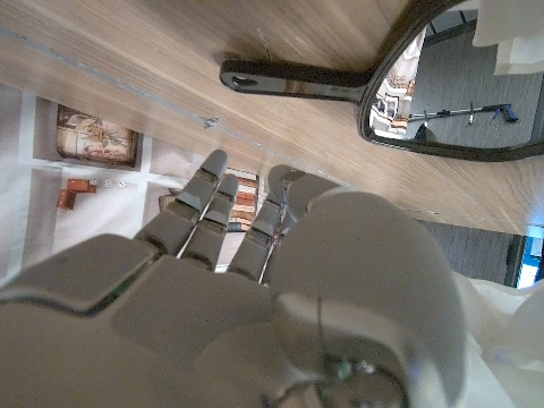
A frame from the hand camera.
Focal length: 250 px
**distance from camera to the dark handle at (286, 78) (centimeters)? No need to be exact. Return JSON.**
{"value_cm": 18}

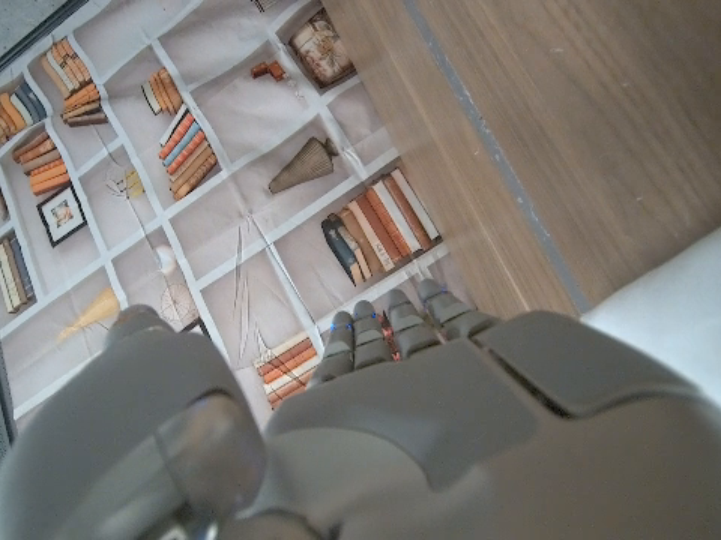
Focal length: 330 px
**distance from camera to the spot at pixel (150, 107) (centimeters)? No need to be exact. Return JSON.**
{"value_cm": 66}

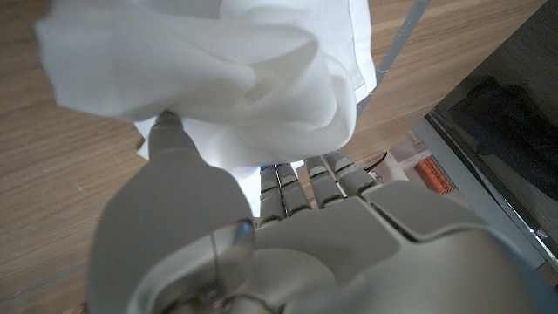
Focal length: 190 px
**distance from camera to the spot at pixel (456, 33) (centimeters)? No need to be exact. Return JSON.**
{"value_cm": 20}

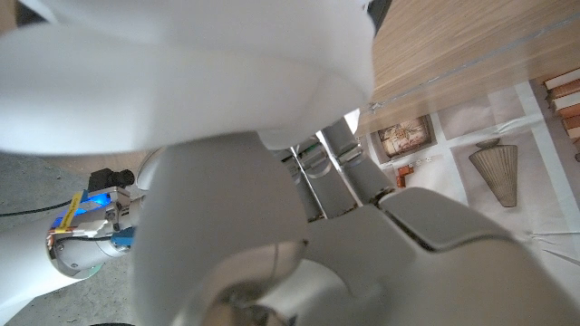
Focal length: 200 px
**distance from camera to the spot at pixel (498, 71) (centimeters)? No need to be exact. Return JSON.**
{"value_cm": 30}

